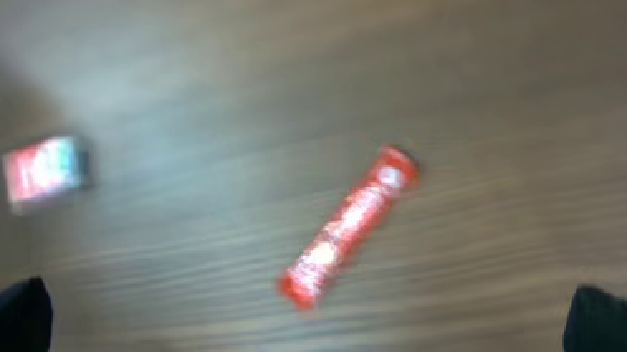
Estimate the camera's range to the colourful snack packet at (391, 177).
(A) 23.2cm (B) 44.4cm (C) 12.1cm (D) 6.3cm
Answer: (B)
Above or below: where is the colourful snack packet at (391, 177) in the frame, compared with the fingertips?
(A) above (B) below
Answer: (A)
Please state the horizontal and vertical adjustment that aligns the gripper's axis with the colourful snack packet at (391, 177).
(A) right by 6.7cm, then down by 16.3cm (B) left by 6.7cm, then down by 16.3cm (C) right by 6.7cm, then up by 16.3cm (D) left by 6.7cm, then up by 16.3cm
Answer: (A)
